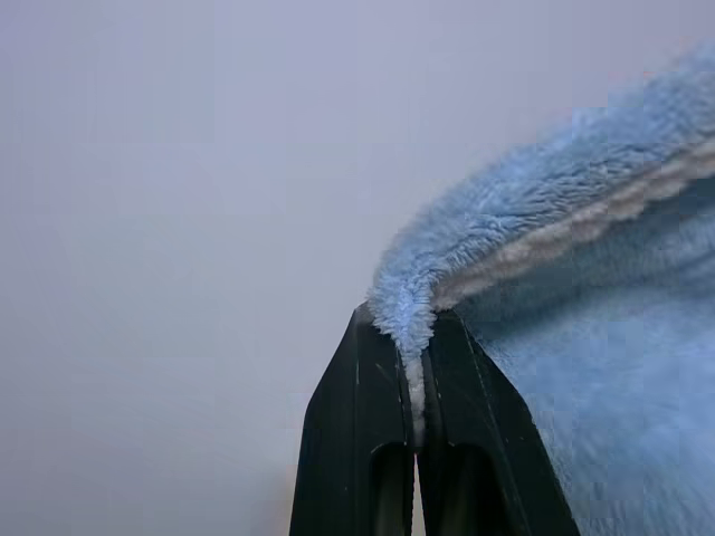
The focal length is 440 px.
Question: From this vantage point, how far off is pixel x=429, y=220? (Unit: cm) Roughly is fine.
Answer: Maybe 8 cm.

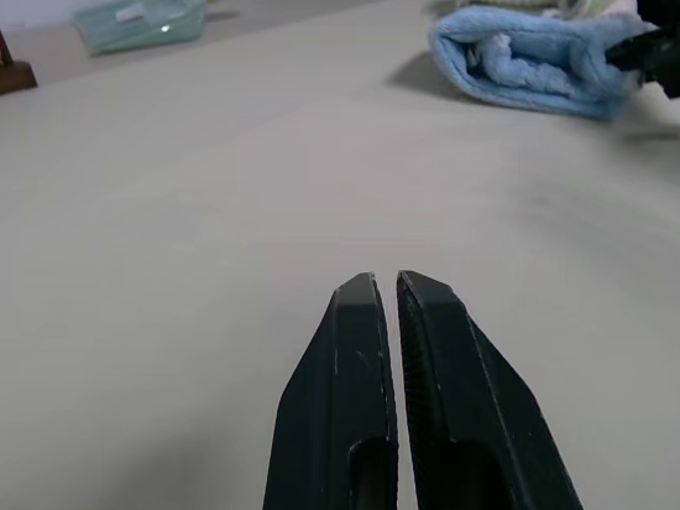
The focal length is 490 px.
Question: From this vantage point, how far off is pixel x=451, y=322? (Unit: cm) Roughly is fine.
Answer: Maybe 7 cm.

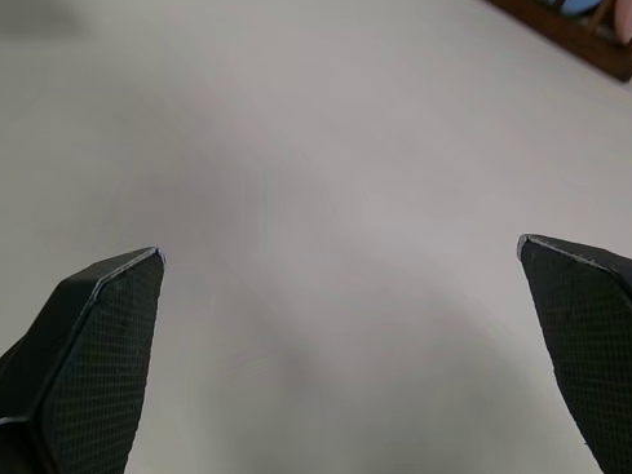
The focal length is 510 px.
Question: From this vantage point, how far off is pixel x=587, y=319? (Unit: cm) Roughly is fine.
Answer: Maybe 8 cm.

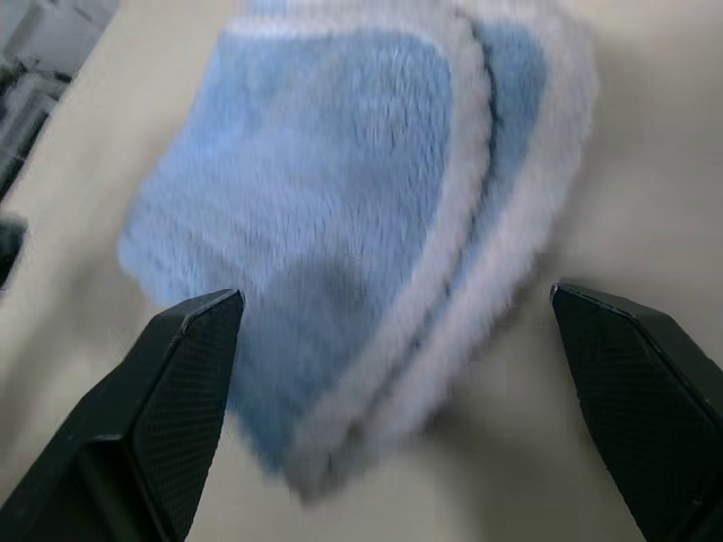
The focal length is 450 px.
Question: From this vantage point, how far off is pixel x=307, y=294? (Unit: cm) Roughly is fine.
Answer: Maybe 11 cm.

